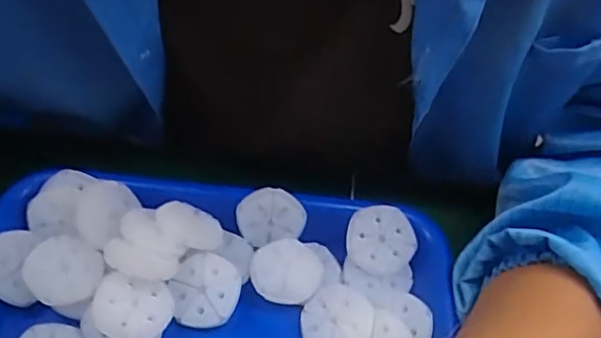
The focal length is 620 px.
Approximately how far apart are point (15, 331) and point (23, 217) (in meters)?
0.06

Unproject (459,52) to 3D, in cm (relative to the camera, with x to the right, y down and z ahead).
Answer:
(7.1, -5.2, 27.6)

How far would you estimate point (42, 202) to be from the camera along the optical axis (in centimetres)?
33.8

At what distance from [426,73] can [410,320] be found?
12.5 cm

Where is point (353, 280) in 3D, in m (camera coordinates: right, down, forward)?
(0.029, 0.062, 0.343)

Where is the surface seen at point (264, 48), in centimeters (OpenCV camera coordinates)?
(-1.9, -6.4, 33.0)

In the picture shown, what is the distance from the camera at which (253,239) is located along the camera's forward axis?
352 millimetres

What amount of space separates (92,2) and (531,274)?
9.32 inches

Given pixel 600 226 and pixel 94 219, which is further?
pixel 94 219

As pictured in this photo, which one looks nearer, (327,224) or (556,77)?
(556,77)

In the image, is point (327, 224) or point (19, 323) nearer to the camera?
point (19, 323)

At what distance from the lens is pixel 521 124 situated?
1.089 ft

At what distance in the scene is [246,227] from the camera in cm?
34.9

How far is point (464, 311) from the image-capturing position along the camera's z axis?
0.31 meters

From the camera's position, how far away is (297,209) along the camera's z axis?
34.6 cm

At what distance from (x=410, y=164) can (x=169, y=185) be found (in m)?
0.14

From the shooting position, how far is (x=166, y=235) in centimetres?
32.3

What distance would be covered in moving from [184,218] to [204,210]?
1.9 cm

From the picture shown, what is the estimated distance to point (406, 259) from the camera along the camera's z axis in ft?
1.12

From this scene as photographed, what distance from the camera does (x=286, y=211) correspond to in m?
0.34

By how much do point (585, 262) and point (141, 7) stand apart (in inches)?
9.08
